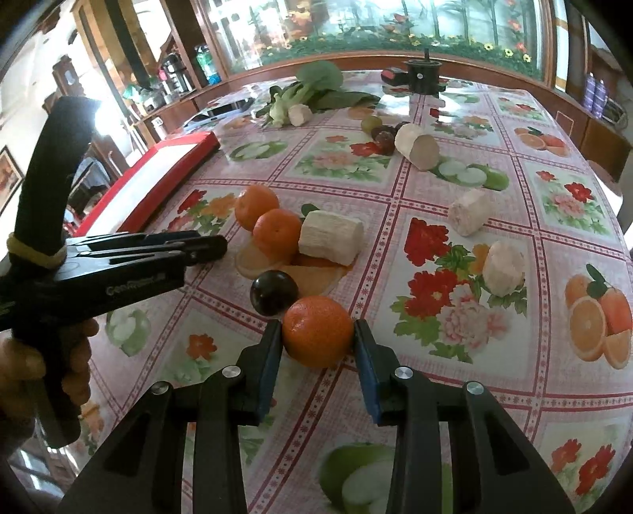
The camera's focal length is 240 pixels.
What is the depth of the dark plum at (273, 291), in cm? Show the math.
Physical span ≈ 2.8 cm
Edges: (255, 309), (290, 276)
Span in the image = √((290 - 255)² + (309 - 276)²) = 48 px
Distance from the camera = focal length · physical span / span in the image = 240 · 2.8 / 48 = 14.0 cm
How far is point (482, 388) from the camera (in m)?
0.061
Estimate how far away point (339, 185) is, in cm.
20.2
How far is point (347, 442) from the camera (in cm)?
9.6
